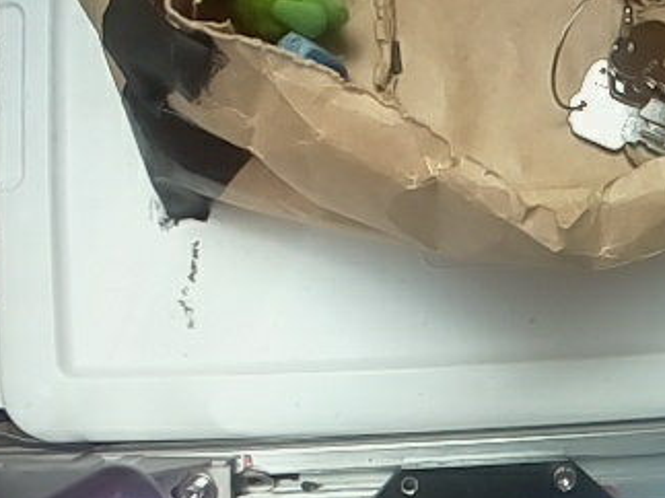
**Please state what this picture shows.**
The picture shows a crumpled brown paper or cardboard container with black tape on it, holding a few small objects and resting on a white plastic surface with a raised rim.

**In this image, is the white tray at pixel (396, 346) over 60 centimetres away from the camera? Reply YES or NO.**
NO

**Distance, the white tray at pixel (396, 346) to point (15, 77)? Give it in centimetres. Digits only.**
20.0

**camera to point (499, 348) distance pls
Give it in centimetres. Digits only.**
26.7

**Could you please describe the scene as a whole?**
A brown, creased paper or cardboard container, patched with black tape at the left, sits on a white plastic surface with a rounded corner. Inside it are a bright green object and a blue object on one side of a divider, and a set of metallic items with a ring and a white tag on the other. Along the bottom of the view are metal parts and a black plate with screws.

